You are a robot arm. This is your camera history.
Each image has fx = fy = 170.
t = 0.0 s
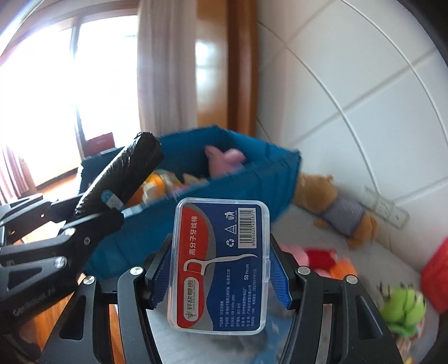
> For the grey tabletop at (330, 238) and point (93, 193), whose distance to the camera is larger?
My answer is the grey tabletop at (330, 238).
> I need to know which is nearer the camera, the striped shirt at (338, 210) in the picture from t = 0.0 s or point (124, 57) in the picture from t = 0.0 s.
The striped shirt at (338, 210) in the picture from t = 0.0 s is nearer the lens.
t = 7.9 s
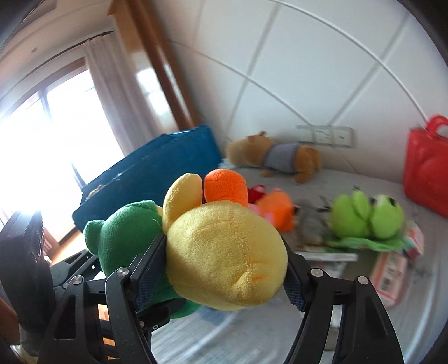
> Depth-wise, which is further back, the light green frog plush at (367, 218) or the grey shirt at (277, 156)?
I'd go with the grey shirt.
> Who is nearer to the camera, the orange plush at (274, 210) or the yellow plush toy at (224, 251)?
The yellow plush toy is nearer the lens.
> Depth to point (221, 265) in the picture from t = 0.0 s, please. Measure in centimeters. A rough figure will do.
Close to 9 cm.
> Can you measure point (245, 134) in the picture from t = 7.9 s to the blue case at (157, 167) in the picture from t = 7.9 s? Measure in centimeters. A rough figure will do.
Approximately 58 cm.
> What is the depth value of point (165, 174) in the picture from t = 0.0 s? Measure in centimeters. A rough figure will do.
53 cm, roughly.
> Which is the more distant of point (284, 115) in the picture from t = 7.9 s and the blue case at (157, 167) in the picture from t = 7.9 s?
The farther one is point (284, 115) in the picture from t = 7.9 s.
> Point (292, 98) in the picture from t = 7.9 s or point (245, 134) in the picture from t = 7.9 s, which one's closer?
Point (292, 98) in the picture from t = 7.9 s sits closer.
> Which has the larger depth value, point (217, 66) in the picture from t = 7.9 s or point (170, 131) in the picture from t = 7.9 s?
point (170, 131) in the picture from t = 7.9 s
